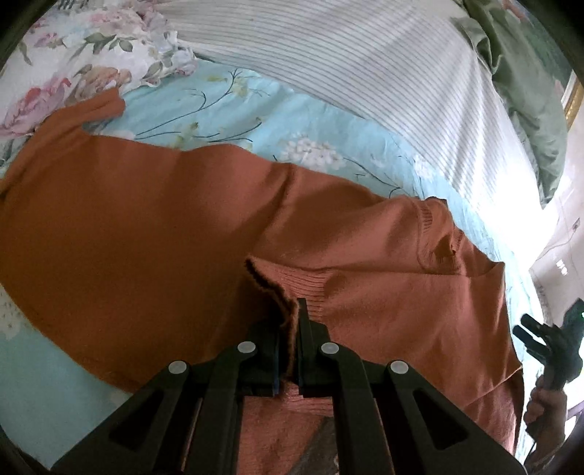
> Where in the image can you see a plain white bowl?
I can't find the plain white bowl in this picture.
> Given 80 mm, is the rust-orange sweater at pixel (145, 227) nearer the camera than that? True or false?
False
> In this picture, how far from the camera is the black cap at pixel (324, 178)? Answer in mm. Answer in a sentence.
I don't see any black cap in this image.
